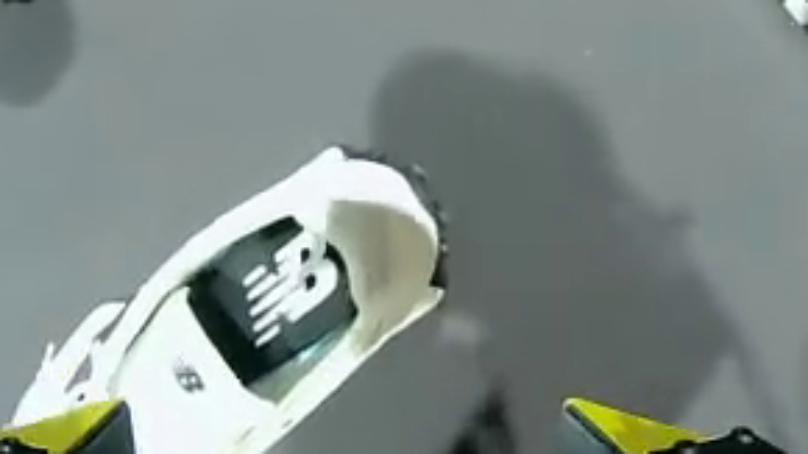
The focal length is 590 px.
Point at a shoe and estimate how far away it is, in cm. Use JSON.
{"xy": [296, 285], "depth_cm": 26.0}
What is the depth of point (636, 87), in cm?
29.0
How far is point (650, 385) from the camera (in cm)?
28.9
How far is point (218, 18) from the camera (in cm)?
30.1
